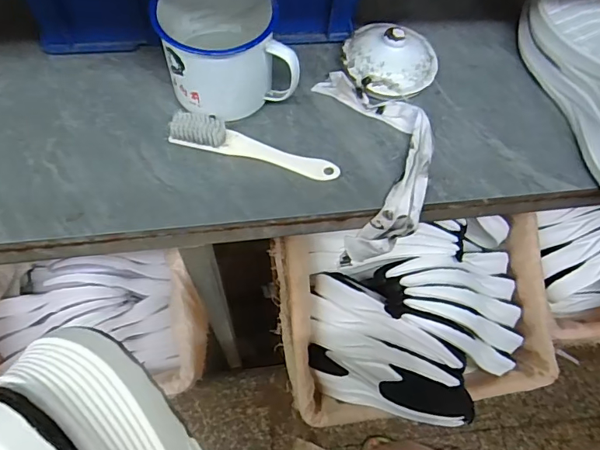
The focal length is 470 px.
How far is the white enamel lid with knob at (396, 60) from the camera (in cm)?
48.9
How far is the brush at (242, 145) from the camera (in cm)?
44.0
